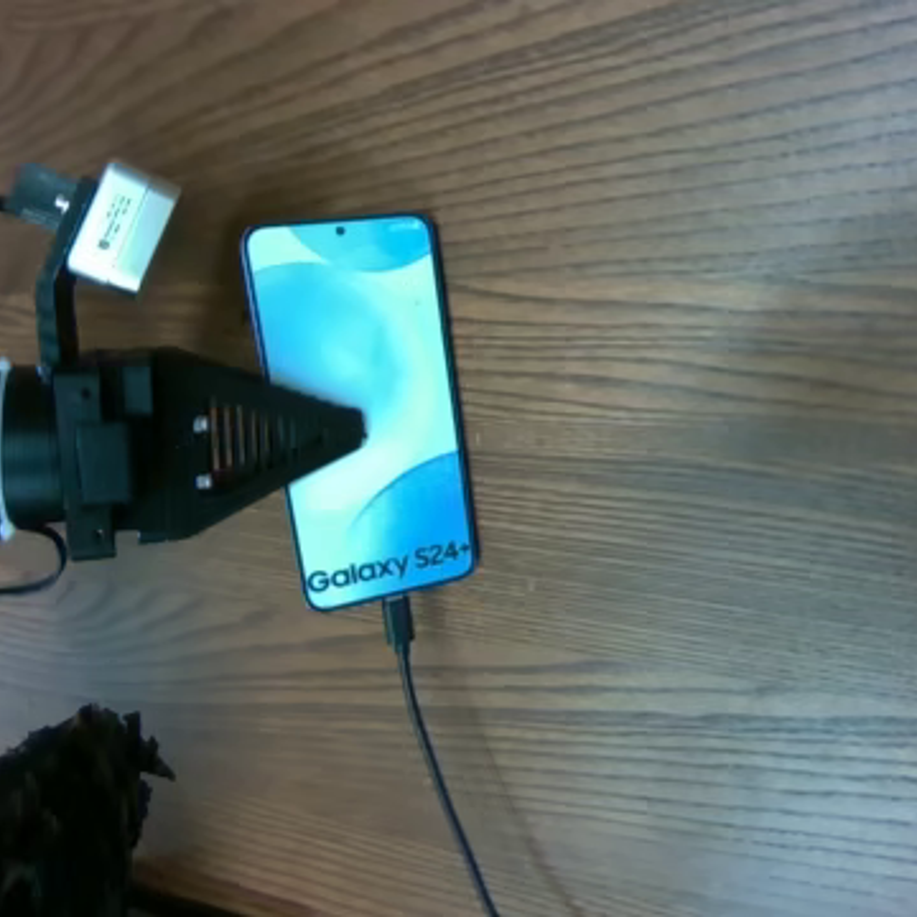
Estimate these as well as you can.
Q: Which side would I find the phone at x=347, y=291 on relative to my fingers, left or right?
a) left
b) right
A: a) left
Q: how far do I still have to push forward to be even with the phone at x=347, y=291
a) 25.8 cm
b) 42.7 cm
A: a) 25.8 cm
